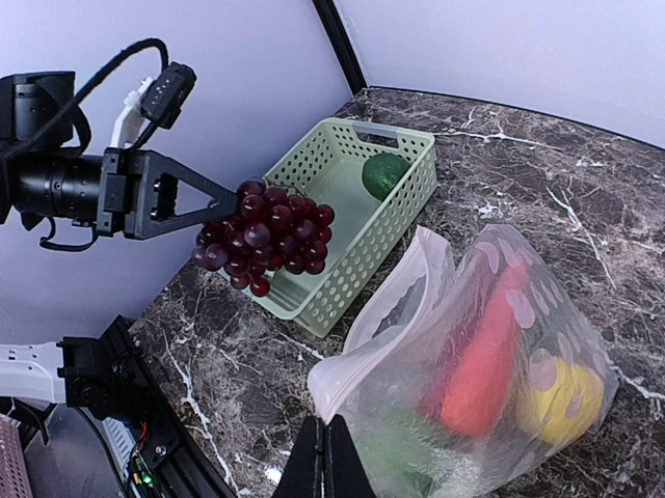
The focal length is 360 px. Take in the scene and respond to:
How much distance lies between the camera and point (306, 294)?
456 millimetres

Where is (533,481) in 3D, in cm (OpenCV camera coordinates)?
(18.7, 20.6, 23.1)

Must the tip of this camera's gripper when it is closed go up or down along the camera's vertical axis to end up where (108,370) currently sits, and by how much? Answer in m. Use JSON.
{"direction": "down", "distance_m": 0.095}

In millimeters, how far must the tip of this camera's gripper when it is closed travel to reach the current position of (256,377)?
343

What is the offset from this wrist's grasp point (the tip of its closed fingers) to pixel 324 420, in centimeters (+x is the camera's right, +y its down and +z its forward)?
(0.0, -0.6, -0.6)

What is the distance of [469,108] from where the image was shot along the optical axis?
1.855 feet

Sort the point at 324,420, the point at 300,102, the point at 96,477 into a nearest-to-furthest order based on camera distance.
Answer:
the point at 324,420 < the point at 96,477 < the point at 300,102

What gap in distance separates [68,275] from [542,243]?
0.706 meters

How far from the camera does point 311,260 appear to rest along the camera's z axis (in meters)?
0.306

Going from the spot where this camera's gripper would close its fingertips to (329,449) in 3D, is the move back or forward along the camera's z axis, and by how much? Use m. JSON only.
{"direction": "back", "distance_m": 0.019}

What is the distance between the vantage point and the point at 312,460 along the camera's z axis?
0.069 m

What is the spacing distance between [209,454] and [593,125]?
74.0cm

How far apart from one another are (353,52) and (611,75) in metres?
0.539

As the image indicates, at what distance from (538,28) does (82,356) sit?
778 millimetres

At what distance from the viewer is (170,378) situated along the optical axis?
457 millimetres

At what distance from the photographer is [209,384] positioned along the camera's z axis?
427mm

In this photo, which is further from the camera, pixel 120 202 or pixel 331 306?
pixel 331 306

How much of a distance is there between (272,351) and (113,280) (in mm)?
350

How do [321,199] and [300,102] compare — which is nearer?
[321,199]

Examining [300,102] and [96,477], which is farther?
[300,102]

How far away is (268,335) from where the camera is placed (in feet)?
1.445

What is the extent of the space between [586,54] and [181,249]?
2.548 feet

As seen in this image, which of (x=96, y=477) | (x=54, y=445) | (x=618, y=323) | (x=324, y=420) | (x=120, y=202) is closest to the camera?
(x=324, y=420)

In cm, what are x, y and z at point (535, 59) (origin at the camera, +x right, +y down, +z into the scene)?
(34.3, -30.7, 44.7)

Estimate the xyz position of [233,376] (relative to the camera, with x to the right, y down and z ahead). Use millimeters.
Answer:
(-113, 160, 422)

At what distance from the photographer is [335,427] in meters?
0.083

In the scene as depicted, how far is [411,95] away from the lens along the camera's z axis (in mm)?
654
